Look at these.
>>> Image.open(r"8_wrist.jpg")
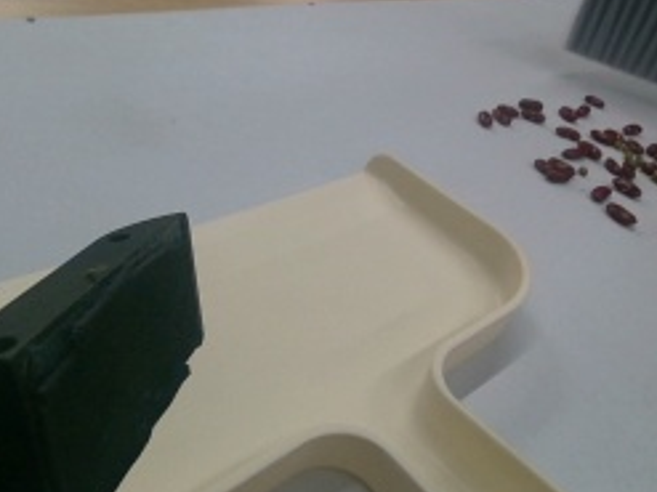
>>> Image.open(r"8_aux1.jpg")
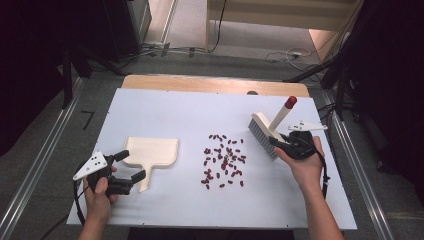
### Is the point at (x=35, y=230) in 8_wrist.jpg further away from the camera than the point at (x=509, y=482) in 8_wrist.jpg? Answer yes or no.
Yes.

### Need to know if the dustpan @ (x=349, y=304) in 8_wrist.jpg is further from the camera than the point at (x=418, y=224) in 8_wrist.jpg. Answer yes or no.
No.

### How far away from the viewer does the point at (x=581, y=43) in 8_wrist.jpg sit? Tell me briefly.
399 millimetres, roughly.

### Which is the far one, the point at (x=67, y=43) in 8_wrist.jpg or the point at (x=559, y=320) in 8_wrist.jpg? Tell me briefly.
The point at (x=67, y=43) in 8_wrist.jpg is the more distant one.

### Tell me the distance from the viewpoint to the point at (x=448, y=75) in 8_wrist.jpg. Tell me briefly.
385 millimetres.

